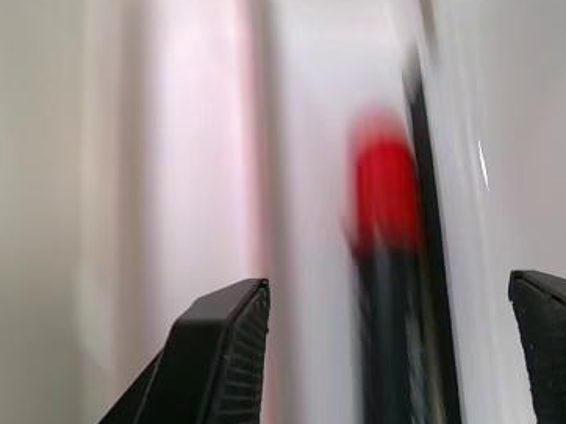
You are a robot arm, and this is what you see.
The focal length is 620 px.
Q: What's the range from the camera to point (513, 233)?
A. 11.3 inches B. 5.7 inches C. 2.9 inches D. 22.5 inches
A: B
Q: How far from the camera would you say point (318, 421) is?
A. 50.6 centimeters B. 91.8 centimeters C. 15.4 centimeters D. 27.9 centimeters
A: C
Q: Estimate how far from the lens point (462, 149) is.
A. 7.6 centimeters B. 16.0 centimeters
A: B
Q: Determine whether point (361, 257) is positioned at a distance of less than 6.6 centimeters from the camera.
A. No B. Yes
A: A
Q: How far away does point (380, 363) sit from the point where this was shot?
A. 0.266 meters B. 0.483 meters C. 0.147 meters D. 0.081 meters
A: C
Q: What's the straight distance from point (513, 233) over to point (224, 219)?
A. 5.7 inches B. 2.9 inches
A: B
